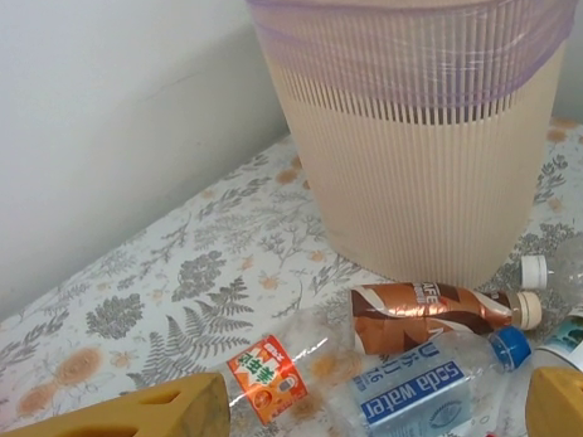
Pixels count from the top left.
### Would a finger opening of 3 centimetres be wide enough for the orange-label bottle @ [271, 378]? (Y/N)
N

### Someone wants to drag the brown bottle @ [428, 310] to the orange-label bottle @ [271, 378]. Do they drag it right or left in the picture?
left

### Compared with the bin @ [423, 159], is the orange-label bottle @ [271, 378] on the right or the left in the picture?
left

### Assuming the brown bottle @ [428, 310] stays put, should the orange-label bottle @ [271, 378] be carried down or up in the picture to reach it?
up

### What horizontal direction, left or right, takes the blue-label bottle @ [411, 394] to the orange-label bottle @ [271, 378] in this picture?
left

